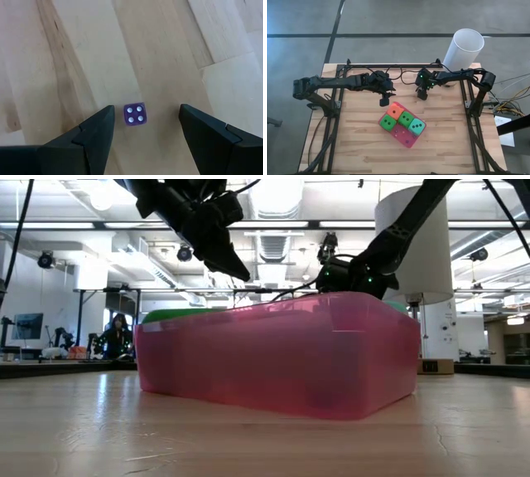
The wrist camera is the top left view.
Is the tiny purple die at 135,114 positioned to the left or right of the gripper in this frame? Left, that's it.
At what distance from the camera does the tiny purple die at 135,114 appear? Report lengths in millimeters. It's roughly 97 millimeters from the lens.
